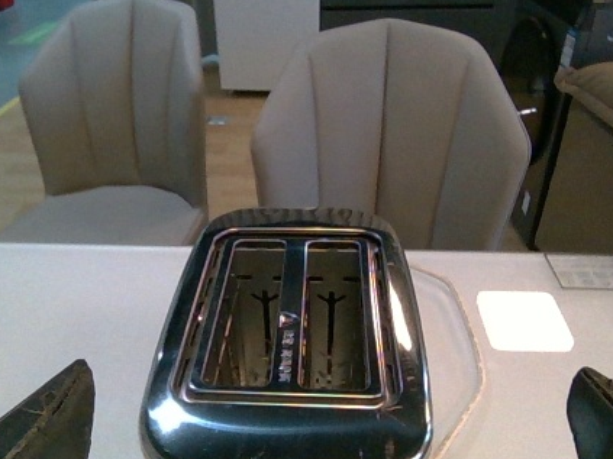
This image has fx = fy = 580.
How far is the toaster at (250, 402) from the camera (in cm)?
30.5
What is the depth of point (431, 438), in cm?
28.7
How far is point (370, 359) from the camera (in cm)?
32.6
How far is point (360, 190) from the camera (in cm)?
117.3
